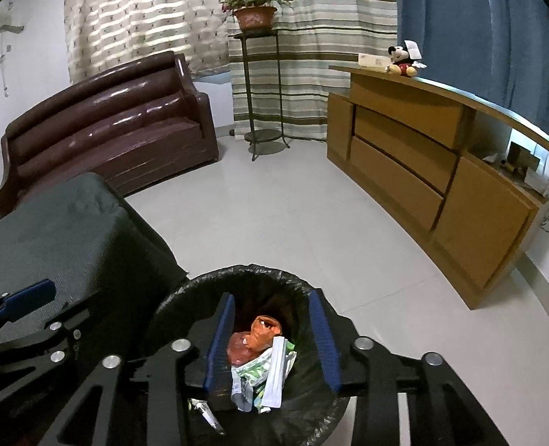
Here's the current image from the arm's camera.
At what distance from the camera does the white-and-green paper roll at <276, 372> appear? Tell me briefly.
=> Maybe 24.4 centimeters.
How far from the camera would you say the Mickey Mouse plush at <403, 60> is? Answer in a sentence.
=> It's about 82.8 centimeters away.
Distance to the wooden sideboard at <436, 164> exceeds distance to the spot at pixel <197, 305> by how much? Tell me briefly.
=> By about 43.0 centimeters.
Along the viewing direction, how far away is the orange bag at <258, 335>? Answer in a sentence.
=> The orange bag at <258, 335> sits about 28.6 centimeters away.
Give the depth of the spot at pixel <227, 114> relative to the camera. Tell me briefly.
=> Approximately 206.0 centimeters.
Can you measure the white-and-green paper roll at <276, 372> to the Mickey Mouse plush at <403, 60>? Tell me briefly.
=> roughly 127.9 centimeters
